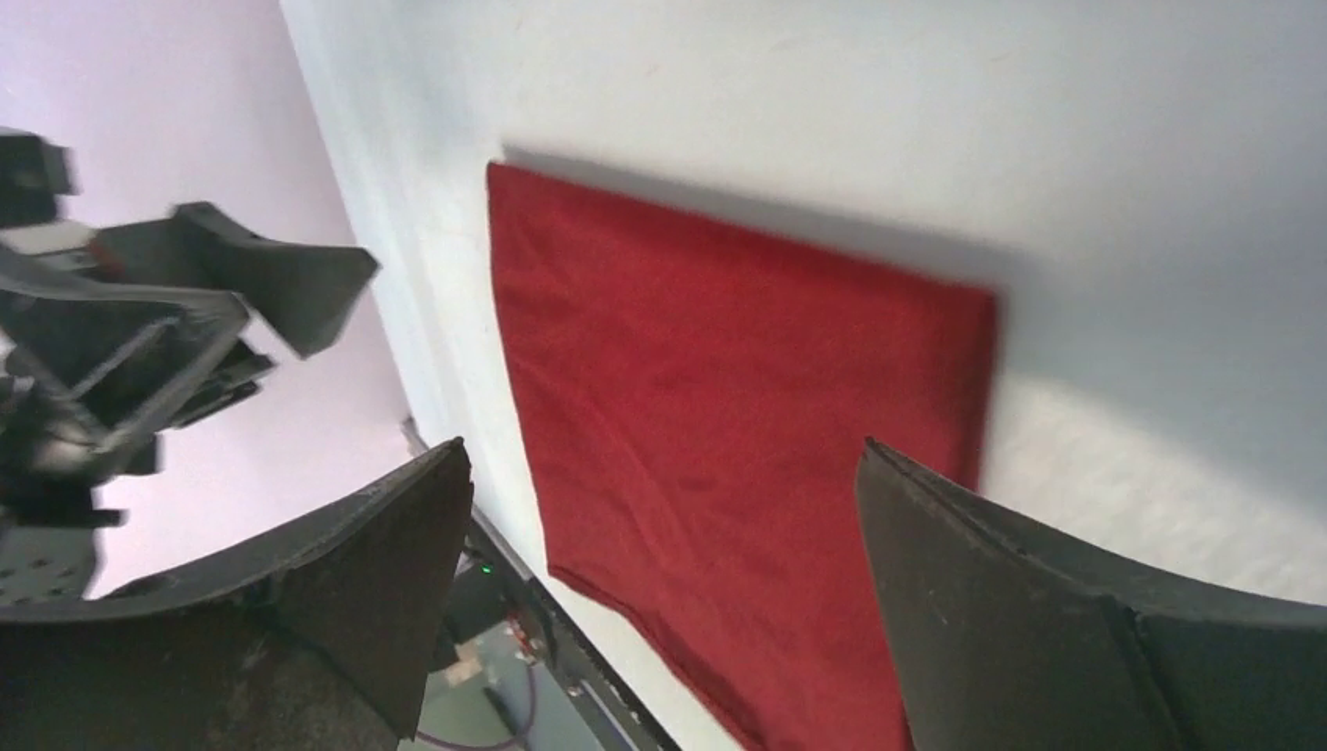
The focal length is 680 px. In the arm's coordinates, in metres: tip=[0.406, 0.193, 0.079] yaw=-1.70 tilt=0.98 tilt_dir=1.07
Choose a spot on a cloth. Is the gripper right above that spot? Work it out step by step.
Cloth: at (720, 351)
Spot straight below the gripper: (859, 360)
Offset right in the image ~ -0.056 m
Offset up in the image ~ -0.025 m
Image right, in the arm's axes = (cos(yaw), sin(yaw)) = (cos(-1.70), sin(-1.70)) = (-0.129, -0.992)
Image up, in the arm's axes = (-sin(yaw), cos(yaw)) = (0.992, -0.129)
Move = offset right * image right + offset up * image up = -0.056 * (-0.129, -0.992) + (-0.025) * (0.992, -0.129) = (-0.018, 0.059) m
New position = tip + move = (0.406, 0.193) + (-0.018, 0.059) = (0.388, 0.252) m
Distance to move = sqrt((-0.018)**2 + 0.059**2) = 0.062 m
Lined up (within 0.02 m)? 0.062 >= 0.02, so no
